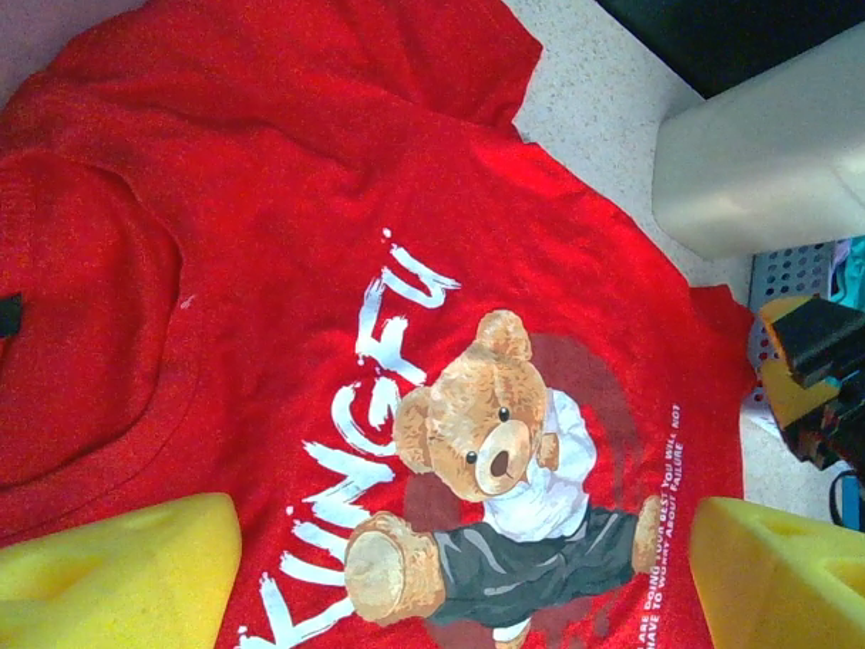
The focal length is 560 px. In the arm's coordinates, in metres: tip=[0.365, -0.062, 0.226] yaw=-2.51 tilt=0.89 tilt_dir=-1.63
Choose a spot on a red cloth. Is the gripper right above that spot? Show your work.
Red cloth: pixel (238, 152)
Where the gripper would land: (189, 455)
Gap right in the image: about 0.010 m
Gap up in the image: about 0.154 m
Image right, in the arm's axes = (cos(yaw), sin(yaw)) = (cos(-2.51), sin(-2.51)) = (-0.807, -0.590)
Image up, in the arm's axes = (-sin(yaw), cos(yaw)) = (0.590, -0.807)
Move = gap right * image right + gap up * image up = 0.010 * (-0.807, -0.590) + 0.154 * (0.590, -0.807) = (0.083, -0.130) m
Goal = tip + move = (0.365, -0.062) + (0.083, -0.130) = (0.448, -0.192) m
Distance to move = sqrt(0.083^2 + (-0.130)^2) = 0.154 m
Lined up (within 0.02 m)? 0.154 >= 0.02, so no
